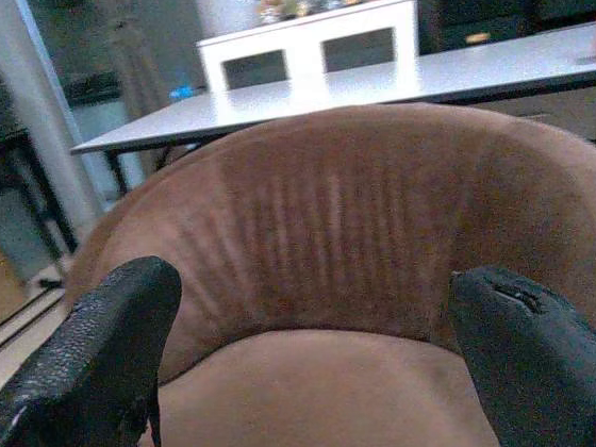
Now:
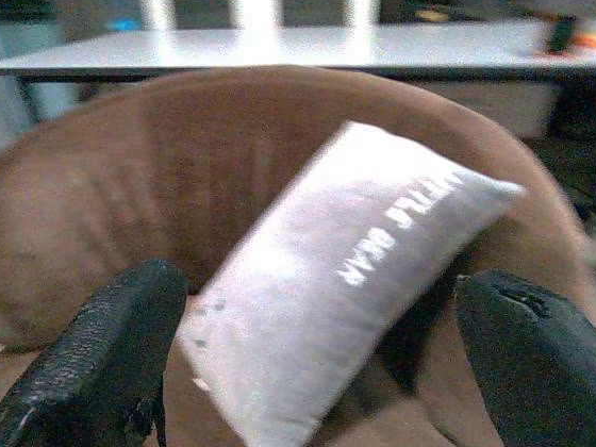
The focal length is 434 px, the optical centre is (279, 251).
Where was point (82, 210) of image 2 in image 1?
[175, 260]
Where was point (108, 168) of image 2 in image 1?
[194, 220]
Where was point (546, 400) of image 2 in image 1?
on the gripper
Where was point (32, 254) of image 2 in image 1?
hidden
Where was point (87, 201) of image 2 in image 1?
[179, 252]
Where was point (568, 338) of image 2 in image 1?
on the gripper
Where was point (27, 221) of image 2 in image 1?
hidden
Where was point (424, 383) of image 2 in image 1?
hidden
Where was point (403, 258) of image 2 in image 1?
hidden
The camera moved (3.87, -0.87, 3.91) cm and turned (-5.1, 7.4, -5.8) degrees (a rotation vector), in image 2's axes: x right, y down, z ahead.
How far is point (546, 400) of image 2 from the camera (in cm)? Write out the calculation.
In image 1: it moves with the camera, so can't triangulate
Depth ≈ 7.0 cm
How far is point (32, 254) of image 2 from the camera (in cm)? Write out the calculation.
In image 1: hidden, so can't triangulate
Depth ≈ 63.5 cm
